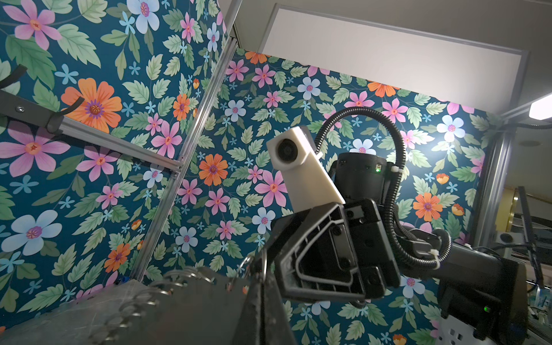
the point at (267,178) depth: 73 centimeters.
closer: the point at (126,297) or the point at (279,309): The point at (279,309).
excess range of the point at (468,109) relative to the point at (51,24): 35 centimeters.
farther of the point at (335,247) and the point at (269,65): The point at (269,65).
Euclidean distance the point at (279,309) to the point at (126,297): 71 centimeters.
